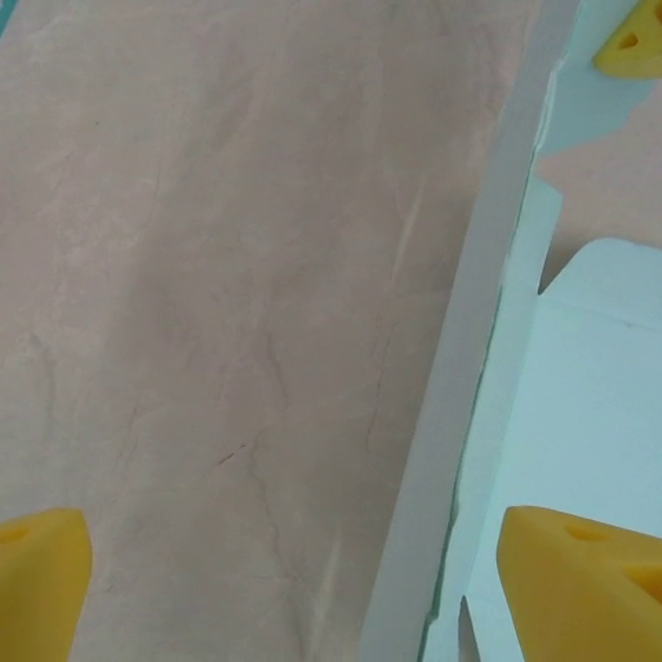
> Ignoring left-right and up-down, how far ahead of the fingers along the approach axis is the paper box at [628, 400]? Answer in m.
0.145
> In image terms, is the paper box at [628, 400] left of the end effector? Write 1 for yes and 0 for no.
0
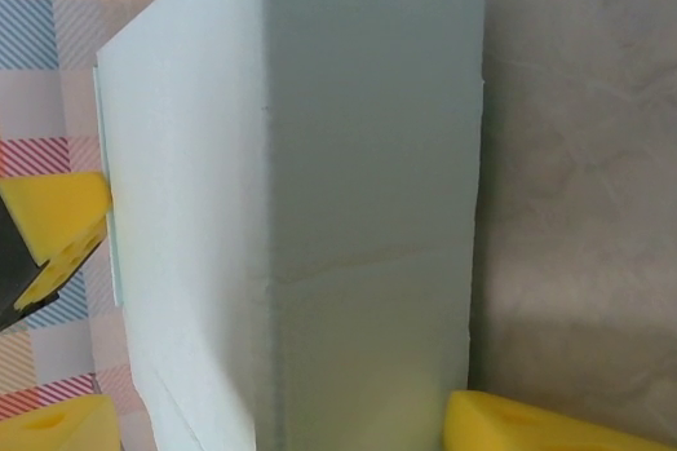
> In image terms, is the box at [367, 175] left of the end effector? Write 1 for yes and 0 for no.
0
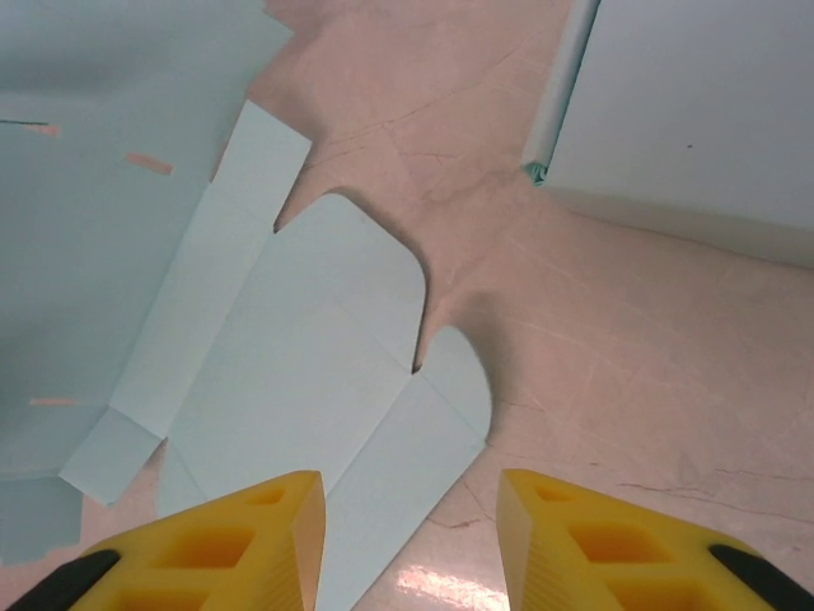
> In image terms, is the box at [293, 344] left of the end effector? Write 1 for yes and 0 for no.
1
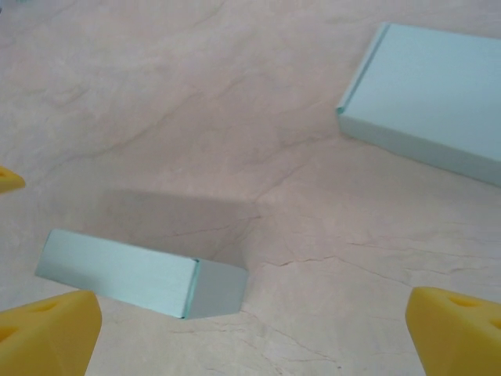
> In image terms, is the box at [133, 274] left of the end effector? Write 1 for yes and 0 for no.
1
